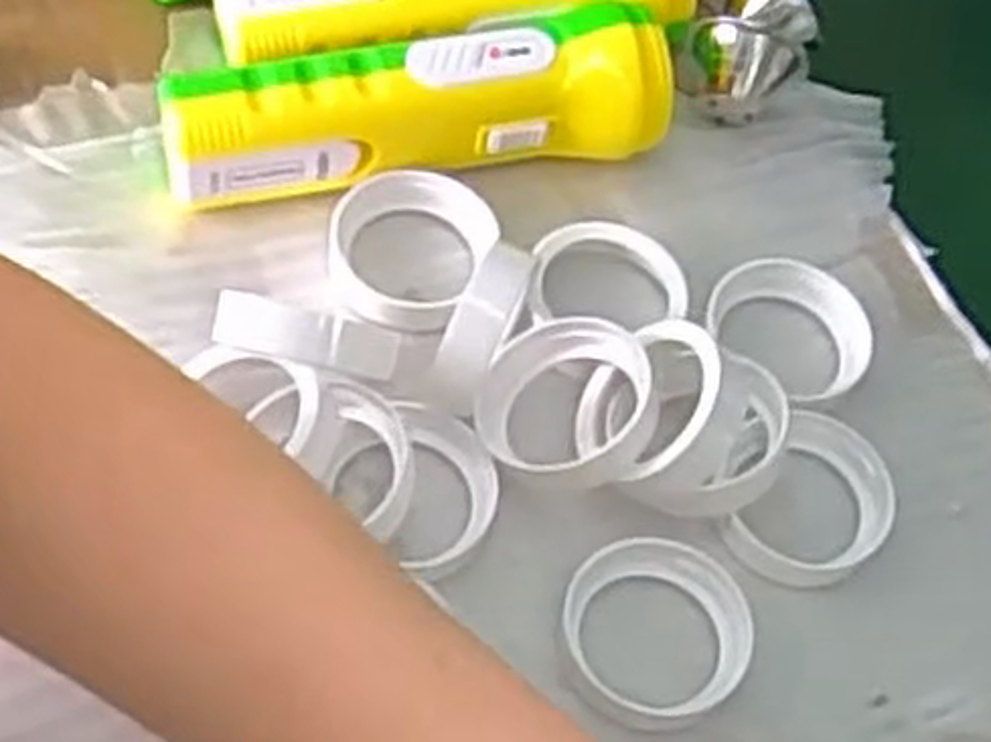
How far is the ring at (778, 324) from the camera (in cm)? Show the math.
Edges: (723, 275), (865, 378)
Physical span ≈ 5.7 cm
Apparent span = √((865 − 723)² + (378 − 275)²) = 175 px
Focal length ≈ 1490 px
Depth = focal length × physical span / apparent span = 1490 × 5.7 / 175 = 48.5 cm
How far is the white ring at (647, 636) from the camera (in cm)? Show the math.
Edges: (559, 633), (755, 633)
Physical span ≈ 5.6 cm
Apparent span = 755 − 559 = 196 px
Depth = focal length × physical span / apparent span = 1490 × 5.6 / 196 = 42.6 cm
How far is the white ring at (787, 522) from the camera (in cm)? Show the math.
Edges: (858, 434), (764, 580)
Physical span ≈ 5.3 cm
Apparent span = √((858 − 764)² + (580 − 434)²) = 174 px
Depth = focal length × physical span / apparent span = 1490 × 5.3 / 174 = 45.4 cm
